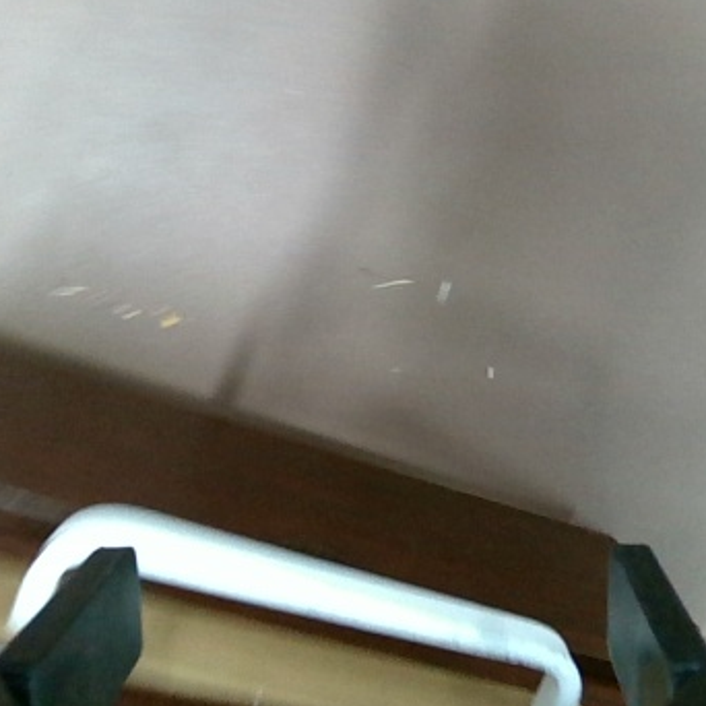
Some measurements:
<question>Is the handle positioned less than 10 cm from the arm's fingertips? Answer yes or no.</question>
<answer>yes</answer>
